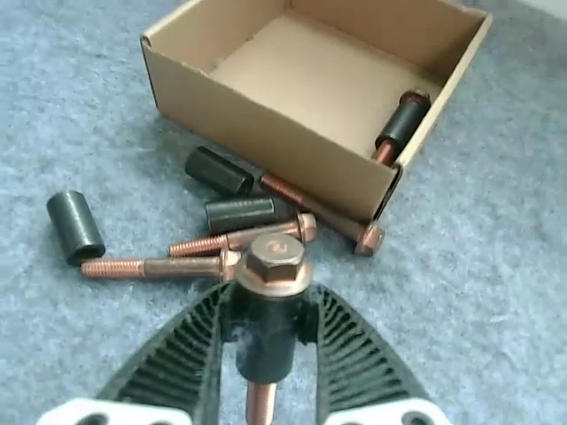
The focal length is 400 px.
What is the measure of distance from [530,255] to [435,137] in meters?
0.091

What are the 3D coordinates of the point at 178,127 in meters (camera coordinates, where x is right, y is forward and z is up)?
(-0.070, 0.245, 0.052)

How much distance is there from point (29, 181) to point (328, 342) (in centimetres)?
19.6

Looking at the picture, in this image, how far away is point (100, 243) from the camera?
0.619ft

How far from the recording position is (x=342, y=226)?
0.208 meters

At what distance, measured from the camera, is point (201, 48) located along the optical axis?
0.814 ft

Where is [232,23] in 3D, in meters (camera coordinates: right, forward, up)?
(-0.040, 0.264, 0.125)

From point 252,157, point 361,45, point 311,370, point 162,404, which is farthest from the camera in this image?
point 361,45

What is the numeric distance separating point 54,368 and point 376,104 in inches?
9.20

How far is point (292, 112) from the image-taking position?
258mm

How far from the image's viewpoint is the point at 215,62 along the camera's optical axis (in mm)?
268

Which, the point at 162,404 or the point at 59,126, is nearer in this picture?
the point at 162,404

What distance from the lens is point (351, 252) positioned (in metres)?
0.210

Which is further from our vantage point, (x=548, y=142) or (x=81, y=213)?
(x=548, y=142)

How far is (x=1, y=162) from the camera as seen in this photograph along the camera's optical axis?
21.9cm

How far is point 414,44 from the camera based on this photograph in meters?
0.287

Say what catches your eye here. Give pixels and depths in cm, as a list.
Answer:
- copper bolt (274, 262): 10.3 cm
- cardboard box (266, 134): 20.5 cm

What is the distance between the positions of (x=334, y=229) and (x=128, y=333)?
0.363 ft
